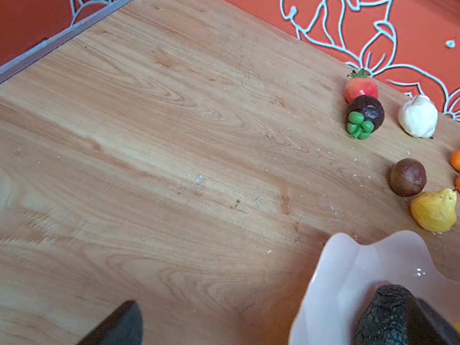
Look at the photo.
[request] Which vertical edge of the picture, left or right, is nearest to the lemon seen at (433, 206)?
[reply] Right
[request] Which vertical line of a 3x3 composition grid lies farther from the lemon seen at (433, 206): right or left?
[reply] Left
